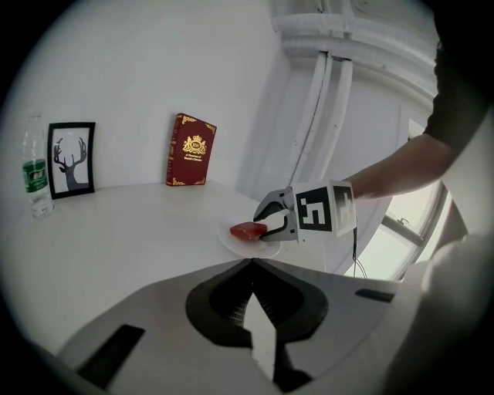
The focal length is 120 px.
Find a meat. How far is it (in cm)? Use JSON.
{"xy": [247, 230], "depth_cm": 23.7}
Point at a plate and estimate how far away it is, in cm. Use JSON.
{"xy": [231, 241], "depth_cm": 23.2}
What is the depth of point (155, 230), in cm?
19.6
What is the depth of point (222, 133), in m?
0.551
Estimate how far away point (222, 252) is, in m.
0.207
